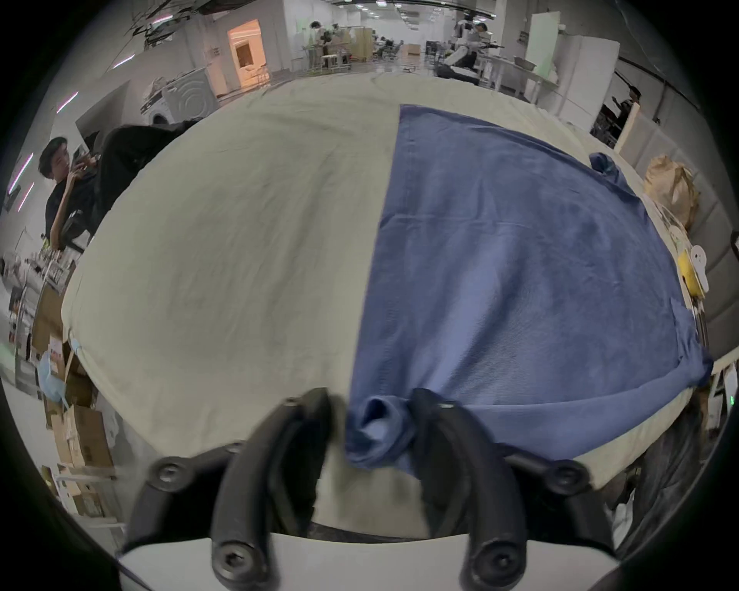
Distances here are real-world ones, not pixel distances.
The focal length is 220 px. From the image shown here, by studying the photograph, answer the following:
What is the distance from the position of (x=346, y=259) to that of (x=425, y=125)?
261 mm

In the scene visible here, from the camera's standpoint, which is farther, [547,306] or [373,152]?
[373,152]

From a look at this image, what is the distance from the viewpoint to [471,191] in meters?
0.171

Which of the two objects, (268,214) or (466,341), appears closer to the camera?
(466,341)

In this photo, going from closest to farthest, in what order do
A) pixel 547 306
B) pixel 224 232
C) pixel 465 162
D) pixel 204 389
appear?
pixel 204 389 → pixel 547 306 → pixel 224 232 → pixel 465 162

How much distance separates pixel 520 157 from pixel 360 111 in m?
0.260

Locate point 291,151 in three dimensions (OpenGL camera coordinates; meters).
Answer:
(-0.094, 0.176, -0.217)

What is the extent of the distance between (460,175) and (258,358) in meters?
0.229

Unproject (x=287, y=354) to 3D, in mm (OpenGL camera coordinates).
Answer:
(-47, -34, -118)

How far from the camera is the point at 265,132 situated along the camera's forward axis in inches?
10.36

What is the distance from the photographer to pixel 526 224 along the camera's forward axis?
0.157 m

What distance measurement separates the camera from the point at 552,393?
0.122 metres

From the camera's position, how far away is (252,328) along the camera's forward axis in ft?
0.409

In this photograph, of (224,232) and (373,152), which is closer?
(224,232)

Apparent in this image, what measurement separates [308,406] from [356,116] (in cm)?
37.5

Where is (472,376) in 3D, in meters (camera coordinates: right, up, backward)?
(0.070, -0.054, -0.133)

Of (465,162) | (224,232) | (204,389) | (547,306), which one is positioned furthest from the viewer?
(465,162)

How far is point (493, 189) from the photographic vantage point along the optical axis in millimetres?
175

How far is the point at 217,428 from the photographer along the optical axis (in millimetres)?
97

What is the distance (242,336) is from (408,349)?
104 mm

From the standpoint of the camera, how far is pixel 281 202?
0.569ft

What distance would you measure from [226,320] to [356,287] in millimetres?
91

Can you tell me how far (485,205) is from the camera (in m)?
0.163
